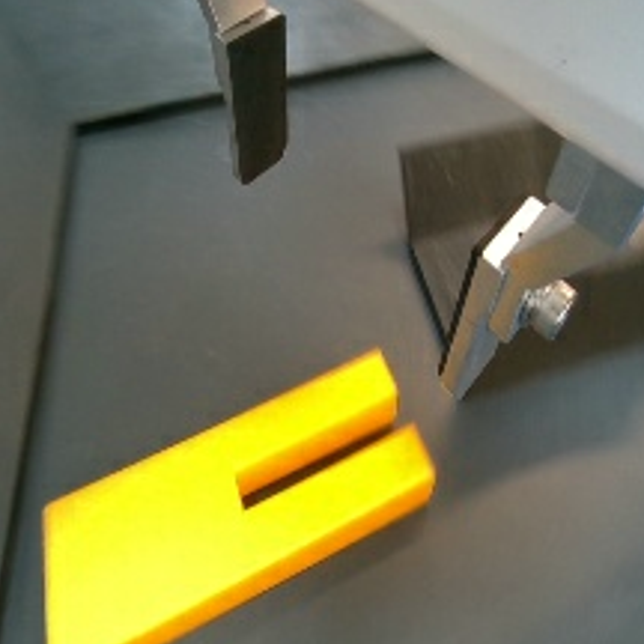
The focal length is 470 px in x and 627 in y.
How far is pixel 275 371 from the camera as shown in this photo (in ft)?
0.78

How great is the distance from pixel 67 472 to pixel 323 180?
0.641ft

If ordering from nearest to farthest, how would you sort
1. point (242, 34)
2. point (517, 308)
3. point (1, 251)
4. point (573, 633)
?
point (517, 308) → point (242, 34) → point (573, 633) → point (1, 251)

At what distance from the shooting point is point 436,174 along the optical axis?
0.867 feet

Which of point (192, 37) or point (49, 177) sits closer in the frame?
point (49, 177)

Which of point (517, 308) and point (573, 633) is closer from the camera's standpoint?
point (517, 308)

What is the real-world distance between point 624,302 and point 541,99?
0.580ft

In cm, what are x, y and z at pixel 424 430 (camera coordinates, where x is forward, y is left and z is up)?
(21.8, -4.8, -3.8)

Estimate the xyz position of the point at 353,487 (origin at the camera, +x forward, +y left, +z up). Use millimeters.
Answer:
(184, -12, -49)

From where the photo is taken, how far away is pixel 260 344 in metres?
0.25

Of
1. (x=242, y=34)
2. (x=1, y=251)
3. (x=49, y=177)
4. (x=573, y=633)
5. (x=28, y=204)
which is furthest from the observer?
(x=49, y=177)

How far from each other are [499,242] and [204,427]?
0.512 feet

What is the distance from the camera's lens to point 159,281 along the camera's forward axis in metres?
0.27

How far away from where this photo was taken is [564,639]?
0.17 meters

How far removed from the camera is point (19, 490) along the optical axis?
21.0cm

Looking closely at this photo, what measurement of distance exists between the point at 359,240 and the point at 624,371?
0.485 feet

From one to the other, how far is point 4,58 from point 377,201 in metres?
0.26

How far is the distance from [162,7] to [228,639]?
317mm

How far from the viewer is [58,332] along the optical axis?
0.832 feet

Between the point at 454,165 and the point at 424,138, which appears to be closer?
the point at 454,165

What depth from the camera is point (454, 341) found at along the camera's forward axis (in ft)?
0.43

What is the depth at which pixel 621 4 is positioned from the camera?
56mm

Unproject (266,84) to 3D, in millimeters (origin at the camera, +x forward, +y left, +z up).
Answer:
(150, 18, 56)
